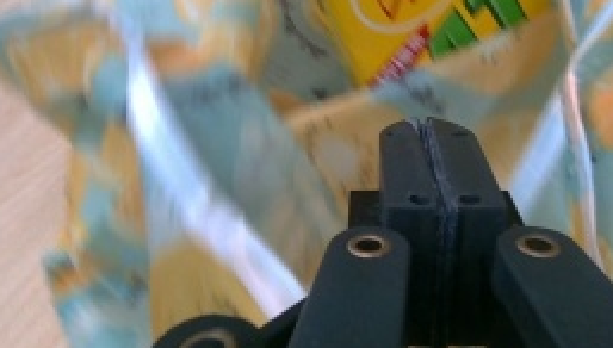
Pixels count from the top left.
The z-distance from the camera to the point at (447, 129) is 11cm.
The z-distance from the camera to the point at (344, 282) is 7cm.
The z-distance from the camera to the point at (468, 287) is 8cm.
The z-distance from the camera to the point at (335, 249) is 7cm.
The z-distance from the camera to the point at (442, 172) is 9cm.
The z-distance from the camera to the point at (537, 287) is 6cm.
